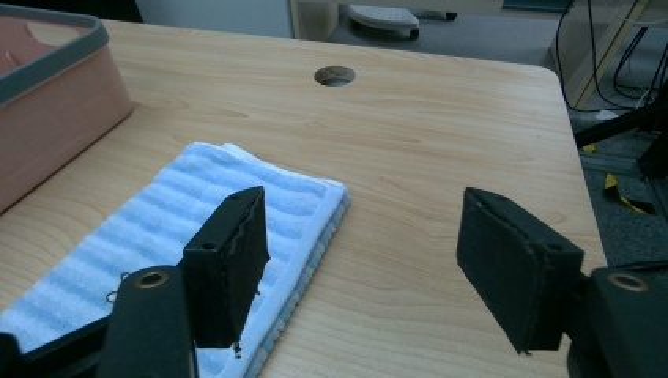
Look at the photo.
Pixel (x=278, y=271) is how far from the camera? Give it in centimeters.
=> Estimated at 21 cm.
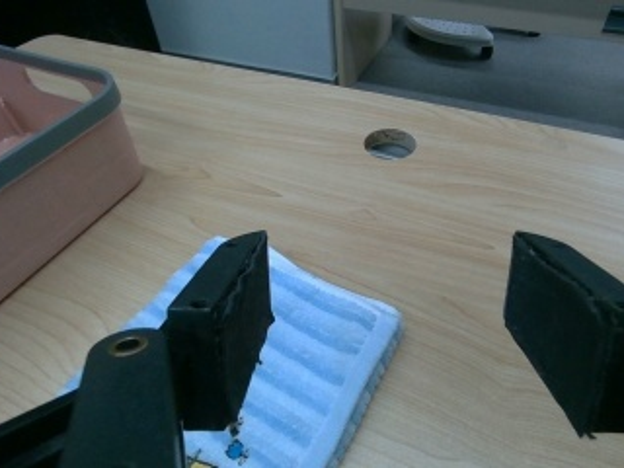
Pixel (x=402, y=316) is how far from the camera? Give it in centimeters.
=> Estimated at 27 cm.
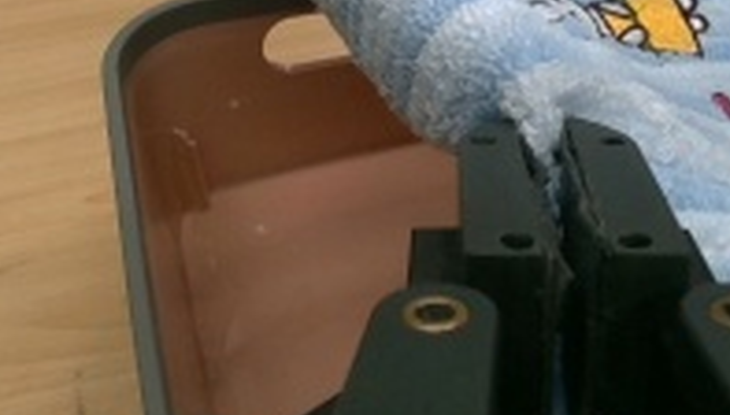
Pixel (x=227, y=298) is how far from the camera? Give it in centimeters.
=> Estimated at 30 cm.
